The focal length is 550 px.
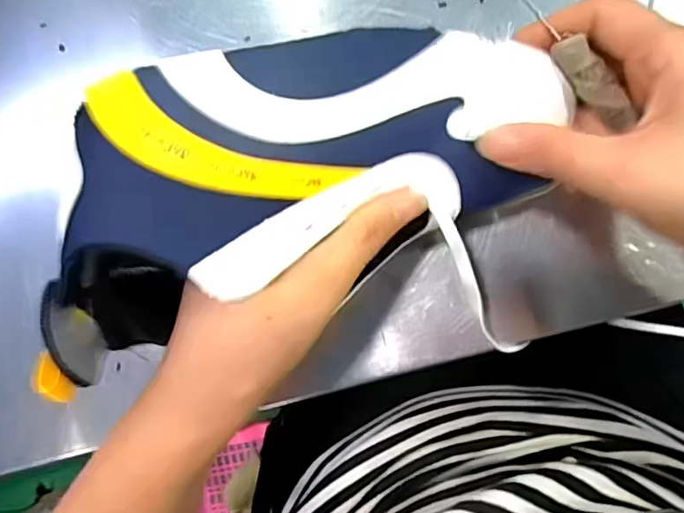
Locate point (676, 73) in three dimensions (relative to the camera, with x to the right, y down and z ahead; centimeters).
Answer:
(11.5, -6.3, 18.5)

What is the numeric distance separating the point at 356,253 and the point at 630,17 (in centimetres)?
13.2

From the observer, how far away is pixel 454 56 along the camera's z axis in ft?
0.69

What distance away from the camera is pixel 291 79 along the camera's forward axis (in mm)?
196

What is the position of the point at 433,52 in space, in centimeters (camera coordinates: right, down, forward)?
(3.5, -7.8, 20.9)

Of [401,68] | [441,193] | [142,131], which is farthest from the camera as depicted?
[441,193]

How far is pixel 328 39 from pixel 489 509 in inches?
7.96

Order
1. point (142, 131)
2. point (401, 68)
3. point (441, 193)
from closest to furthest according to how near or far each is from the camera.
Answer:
1. point (142, 131)
2. point (401, 68)
3. point (441, 193)

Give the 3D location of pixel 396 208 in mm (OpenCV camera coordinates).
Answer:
(22, -19, 221)

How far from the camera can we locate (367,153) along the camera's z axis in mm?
211

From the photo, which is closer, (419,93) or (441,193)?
(419,93)

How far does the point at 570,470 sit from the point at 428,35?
208 millimetres

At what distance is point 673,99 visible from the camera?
0.19 meters

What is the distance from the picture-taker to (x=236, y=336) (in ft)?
0.65

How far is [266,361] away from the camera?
19.9 cm

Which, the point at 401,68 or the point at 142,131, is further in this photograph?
the point at 401,68

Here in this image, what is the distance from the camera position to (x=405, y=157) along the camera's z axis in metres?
0.22

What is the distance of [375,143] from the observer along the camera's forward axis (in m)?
0.21

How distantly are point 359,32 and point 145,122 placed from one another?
83mm

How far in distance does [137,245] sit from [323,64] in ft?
0.30

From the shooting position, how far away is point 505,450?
32.5 cm
